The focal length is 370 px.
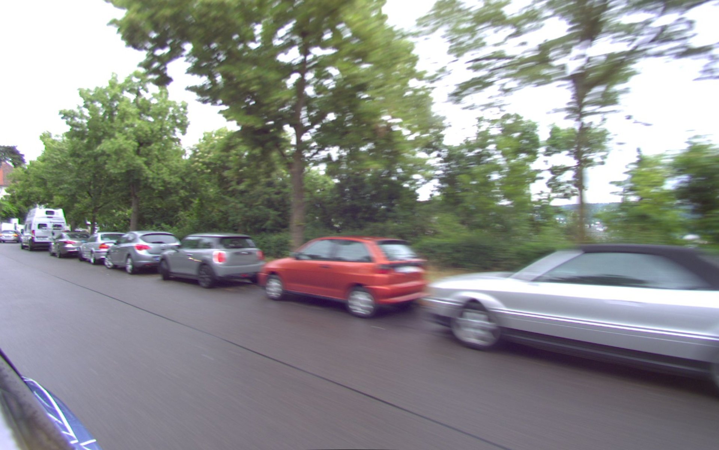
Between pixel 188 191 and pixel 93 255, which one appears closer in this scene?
pixel 93 255

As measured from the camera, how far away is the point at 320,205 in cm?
1735

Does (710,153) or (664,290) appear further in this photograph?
(710,153)

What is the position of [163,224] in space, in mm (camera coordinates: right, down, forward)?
(-14960, 67, 29383)

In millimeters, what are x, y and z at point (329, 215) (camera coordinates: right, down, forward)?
(-1119, -384, 17275)

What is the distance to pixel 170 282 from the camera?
1068 cm

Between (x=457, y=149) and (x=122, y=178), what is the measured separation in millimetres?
16491

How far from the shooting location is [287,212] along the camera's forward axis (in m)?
20.0

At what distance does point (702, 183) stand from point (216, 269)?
492 inches

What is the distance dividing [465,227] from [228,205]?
11.9 m

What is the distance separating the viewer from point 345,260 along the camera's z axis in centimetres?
671

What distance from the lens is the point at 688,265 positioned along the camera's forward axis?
353 cm

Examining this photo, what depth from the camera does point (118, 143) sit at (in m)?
17.1

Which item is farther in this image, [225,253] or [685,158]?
[685,158]

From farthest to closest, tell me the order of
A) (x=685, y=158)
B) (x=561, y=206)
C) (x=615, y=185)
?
1. (x=561, y=206)
2. (x=615, y=185)
3. (x=685, y=158)

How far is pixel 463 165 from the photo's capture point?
16219 mm

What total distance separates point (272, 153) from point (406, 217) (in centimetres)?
615

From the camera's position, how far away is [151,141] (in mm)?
20210

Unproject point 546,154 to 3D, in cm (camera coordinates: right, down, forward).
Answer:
(983, -343, 1905)

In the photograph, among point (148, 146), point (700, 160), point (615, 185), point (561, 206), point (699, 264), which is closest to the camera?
point (699, 264)

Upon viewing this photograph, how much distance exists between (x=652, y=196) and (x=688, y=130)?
11.0 feet

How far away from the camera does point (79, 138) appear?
63.8 feet

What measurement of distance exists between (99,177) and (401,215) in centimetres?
1956
